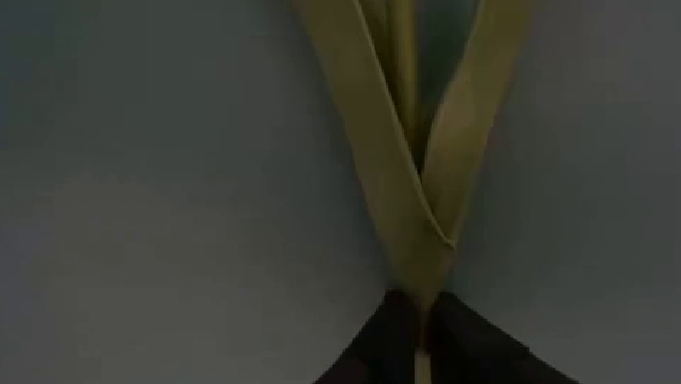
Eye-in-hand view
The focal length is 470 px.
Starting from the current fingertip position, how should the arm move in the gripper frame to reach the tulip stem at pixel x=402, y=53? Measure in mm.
6 left, 56 up, 5 back

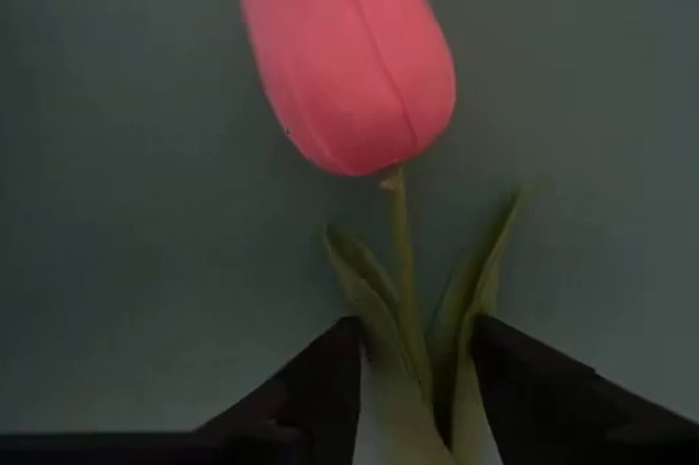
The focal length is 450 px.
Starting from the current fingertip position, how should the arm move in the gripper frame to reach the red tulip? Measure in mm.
14 left, 58 up, 22 back

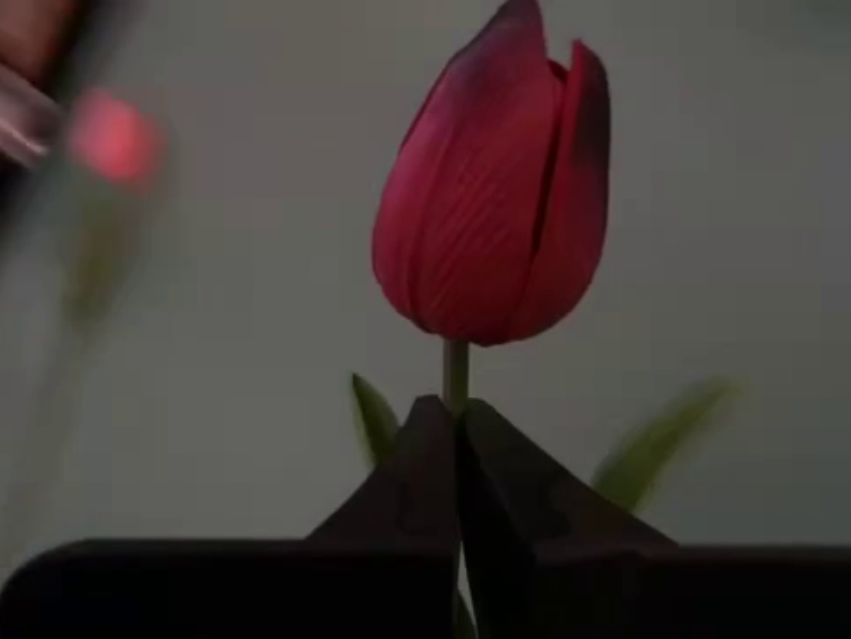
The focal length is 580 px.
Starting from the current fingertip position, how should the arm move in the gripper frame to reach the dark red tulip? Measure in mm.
2 right, 45 up, 10 back

